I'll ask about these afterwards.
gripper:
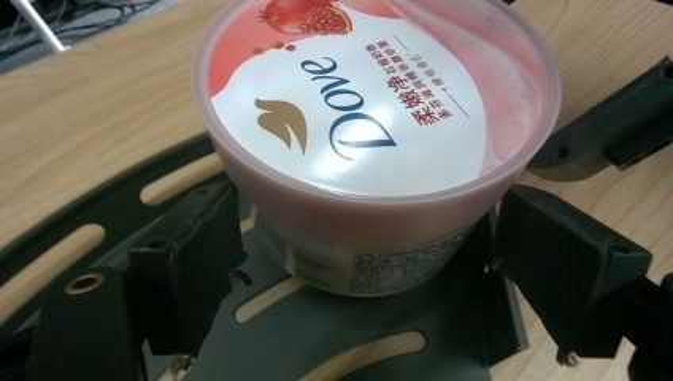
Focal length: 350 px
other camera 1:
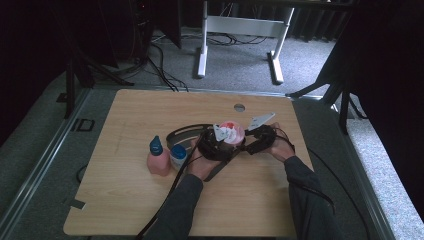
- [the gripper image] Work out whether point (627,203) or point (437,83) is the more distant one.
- point (627,203)
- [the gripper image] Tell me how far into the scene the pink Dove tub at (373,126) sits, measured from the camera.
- approx. 7.1 cm
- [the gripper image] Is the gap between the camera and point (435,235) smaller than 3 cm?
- nope
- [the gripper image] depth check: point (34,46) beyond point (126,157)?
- yep
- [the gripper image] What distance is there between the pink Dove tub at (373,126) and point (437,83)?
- approx. 2.0 cm
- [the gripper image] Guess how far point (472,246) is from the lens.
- approx. 14.2 cm
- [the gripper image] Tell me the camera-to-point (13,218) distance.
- approx. 18.9 cm
